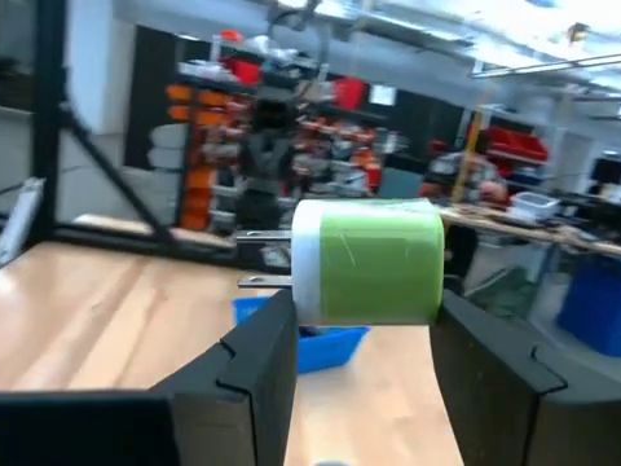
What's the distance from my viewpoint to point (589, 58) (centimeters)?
It's roughly 402.5cm from the lens.

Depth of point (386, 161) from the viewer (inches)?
It's 89.3in away.

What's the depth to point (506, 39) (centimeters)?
The camera is 412.2cm from point (506, 39).

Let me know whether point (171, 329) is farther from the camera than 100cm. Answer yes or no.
no

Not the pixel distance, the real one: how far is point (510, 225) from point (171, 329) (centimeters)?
The distance is about 244.2cm.

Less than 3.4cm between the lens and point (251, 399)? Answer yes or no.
no

